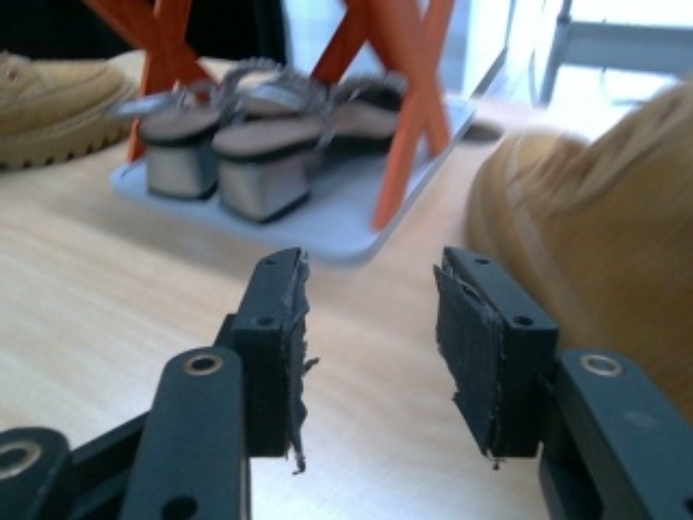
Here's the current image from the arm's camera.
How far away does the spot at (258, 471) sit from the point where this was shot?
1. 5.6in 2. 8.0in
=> 2
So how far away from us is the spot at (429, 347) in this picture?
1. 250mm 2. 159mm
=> 1
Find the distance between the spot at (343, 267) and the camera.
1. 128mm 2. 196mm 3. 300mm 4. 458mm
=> 3
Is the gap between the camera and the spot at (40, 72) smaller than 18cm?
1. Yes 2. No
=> 2
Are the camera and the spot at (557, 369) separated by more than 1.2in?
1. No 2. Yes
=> 2
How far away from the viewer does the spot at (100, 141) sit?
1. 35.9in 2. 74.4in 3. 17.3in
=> 3
